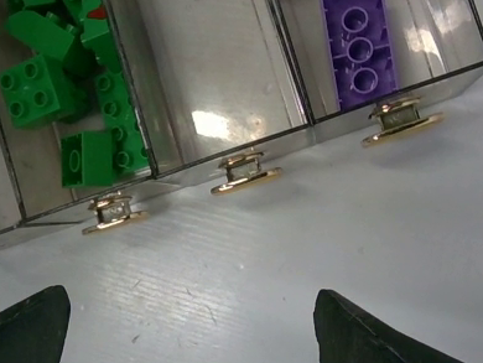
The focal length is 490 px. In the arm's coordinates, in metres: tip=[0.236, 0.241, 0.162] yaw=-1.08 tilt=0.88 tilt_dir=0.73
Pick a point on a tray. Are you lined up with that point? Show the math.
Tray: pixel (174, 171)
Where the gripper would land if lowered vertically: (271, 264)
Gap right in the image ≈ -0.036 m
Gap up in the image ≈ 0.050 m
Image right, in the arm's axes = (cos(yaw), sin(yaw)) = (cos(-1.08), sin(-1.08)) = (0.471, -0.882)
Image up, in the arm's axes = (-sin(yaw), cos(yaw)) = (0.882, 0.471)
Move = gap right × image right + gap up × image up = -0.036 × (0.471, -0.882) + 0.050 × (0.882, 0.471) = (0.027, 0.055) m
New position = tip + move = (0.236, 0.241) + (0.027, 0.055) = (0.263, 0.296) m
Distance to move = √(0.027² + 0.055²) = 0.061 m
Lined up (within 0.02 m)? 0.061 ≥ 0.02, so no
